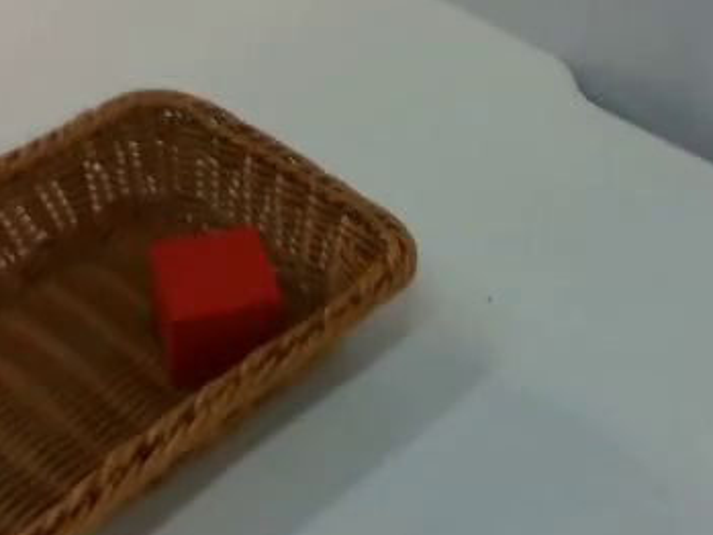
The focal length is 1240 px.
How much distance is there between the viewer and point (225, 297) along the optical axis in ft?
1.80

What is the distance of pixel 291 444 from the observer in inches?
22.59

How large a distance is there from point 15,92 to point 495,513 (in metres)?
0.41

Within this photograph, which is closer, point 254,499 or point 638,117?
point 254,499

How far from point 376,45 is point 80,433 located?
385mm

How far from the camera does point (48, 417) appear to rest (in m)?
0.56

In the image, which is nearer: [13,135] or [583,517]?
[583,517]

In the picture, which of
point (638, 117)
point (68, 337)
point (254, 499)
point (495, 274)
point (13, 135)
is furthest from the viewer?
point (638, 117)

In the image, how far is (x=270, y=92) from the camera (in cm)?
79.1

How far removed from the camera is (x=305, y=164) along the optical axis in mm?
629

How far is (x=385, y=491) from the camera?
555 mm

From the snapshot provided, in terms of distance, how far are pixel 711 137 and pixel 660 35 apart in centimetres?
7.2

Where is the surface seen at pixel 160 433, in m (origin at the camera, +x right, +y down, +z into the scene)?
(-0.078, 0.067, 0.499)

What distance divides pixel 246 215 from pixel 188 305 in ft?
0.39

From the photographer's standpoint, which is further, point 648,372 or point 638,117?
point 638,117

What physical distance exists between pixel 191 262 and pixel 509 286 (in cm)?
18.6

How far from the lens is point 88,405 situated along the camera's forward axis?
57.0 centimetres

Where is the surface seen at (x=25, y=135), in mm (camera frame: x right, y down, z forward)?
(-190, -75, 739)

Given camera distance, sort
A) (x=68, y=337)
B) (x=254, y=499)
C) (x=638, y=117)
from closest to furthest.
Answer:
(x=254, y=499), (x=68, y=337), (x=638, y=117)

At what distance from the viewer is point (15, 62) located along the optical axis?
0.80 metres

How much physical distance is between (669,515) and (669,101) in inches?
13.12

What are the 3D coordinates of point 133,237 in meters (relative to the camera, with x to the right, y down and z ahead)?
(-0.116, -0.015, 0.660)

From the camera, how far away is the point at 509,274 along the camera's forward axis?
67.3 centimetres
